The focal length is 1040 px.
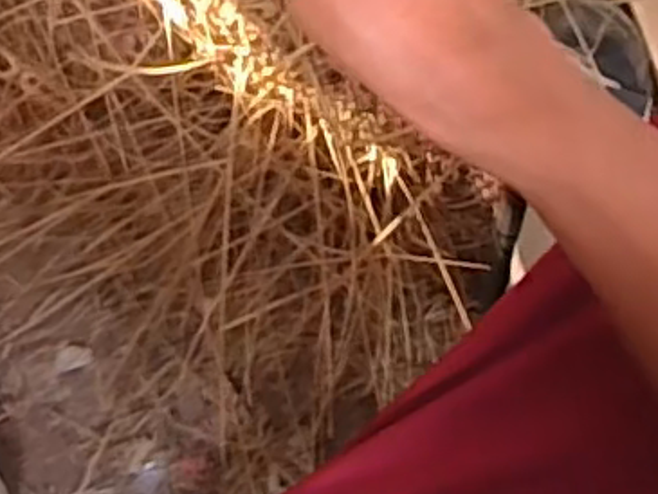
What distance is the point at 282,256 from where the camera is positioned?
84.1 cm

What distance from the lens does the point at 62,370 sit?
34.30 inches

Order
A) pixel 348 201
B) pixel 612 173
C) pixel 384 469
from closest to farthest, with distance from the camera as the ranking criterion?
pixel 612 173 → pixel 384 469 → pixel 348 201

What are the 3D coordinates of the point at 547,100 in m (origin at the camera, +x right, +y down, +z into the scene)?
(0.071, -0.048, 0.344)

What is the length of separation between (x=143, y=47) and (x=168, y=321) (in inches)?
8.79

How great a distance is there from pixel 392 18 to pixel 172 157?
50.0 centimetres

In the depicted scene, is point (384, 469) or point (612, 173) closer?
point (612, 173)

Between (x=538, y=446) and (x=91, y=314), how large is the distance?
0.507 meters

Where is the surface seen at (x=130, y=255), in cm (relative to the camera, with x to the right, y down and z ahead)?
(-16.4, 0.7, 85.1)

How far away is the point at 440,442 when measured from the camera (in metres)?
0.477

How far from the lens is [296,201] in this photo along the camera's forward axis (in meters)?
0.825

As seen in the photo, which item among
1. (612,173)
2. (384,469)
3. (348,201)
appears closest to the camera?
(612,173)

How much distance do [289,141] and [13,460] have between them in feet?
1.154

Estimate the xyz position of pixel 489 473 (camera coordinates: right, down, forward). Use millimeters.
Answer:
(73, 103, 475)

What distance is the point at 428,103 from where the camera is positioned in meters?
0.349

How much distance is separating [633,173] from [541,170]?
0.097ft

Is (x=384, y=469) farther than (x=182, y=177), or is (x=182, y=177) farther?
(x=182, y=177)

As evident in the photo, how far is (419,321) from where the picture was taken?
85.7 cm

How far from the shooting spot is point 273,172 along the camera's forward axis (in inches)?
31.94

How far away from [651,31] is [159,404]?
49.8cm

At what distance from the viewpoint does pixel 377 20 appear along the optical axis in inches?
13.42

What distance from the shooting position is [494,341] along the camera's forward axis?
1.521 feet
